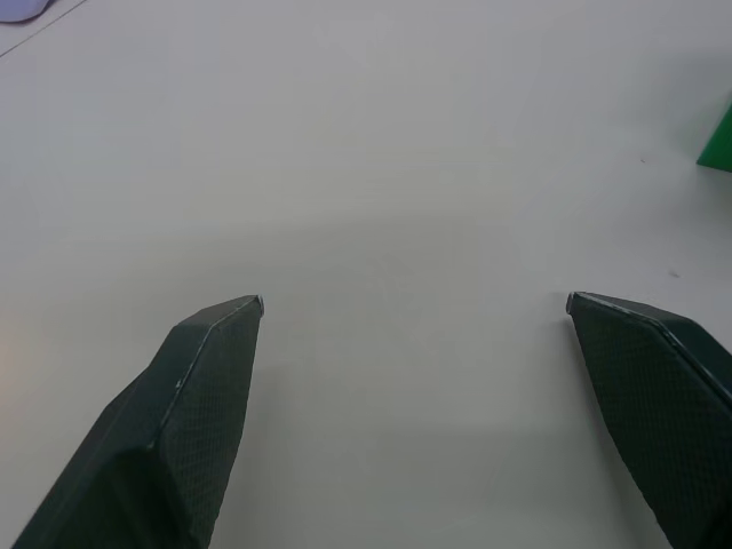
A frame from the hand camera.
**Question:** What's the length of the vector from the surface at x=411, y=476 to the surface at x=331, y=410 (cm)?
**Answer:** 2.2 cm

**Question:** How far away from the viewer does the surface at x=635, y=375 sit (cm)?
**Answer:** 7.5 cm

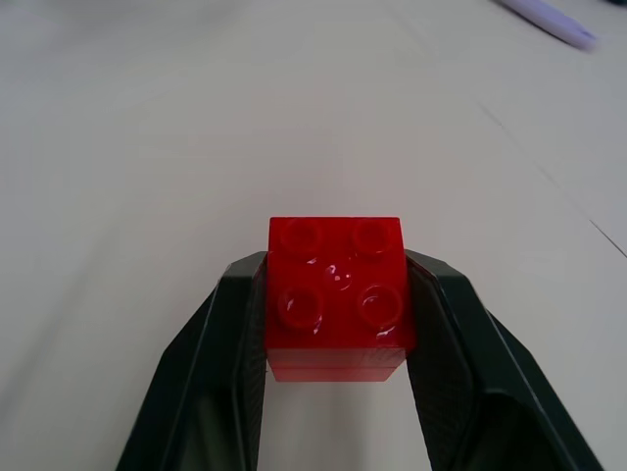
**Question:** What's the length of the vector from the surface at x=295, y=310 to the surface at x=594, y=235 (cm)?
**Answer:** 21.1 cm

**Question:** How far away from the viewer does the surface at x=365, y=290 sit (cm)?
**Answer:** 8.1 cm

